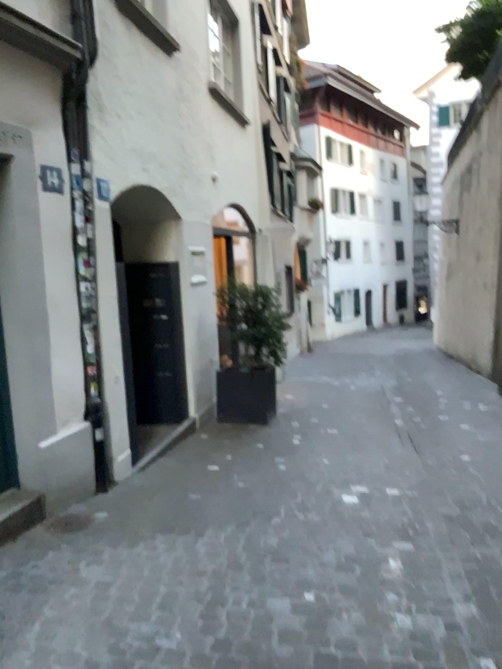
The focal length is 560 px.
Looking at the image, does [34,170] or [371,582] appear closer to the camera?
[371,582]

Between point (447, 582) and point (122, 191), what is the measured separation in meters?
3.52

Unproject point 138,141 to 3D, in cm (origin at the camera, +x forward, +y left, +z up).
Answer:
(481, 95, 160)

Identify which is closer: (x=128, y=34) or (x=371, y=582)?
(x=371, y=582)

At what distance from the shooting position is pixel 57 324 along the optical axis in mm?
3631

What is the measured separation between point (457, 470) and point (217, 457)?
201 cm

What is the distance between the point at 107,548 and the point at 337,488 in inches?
69.8

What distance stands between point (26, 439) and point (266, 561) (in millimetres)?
1656

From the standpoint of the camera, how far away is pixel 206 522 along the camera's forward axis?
11.4 ft

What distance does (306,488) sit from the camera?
13.6 ft

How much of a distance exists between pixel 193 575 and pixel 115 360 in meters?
1.95

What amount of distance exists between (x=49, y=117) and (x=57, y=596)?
2.75 m

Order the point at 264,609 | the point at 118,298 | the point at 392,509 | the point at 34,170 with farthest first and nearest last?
the point at 118,298, the point at 392,509, the point at 34,170, the point at 264,609

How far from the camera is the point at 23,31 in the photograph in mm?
3113

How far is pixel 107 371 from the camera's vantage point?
4.22 meters

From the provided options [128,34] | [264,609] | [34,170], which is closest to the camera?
[264,609]

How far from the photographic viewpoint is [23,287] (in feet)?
11.0

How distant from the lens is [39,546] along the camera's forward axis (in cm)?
313

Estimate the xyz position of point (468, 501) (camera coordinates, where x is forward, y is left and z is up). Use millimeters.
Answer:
(3832, -1489, -1192)

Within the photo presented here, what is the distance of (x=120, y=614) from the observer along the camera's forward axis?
2.46m

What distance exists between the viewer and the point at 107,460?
13.6ft

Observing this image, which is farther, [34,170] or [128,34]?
[128,34]

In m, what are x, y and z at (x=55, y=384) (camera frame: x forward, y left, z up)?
(3.61, 1.25, -0.37)
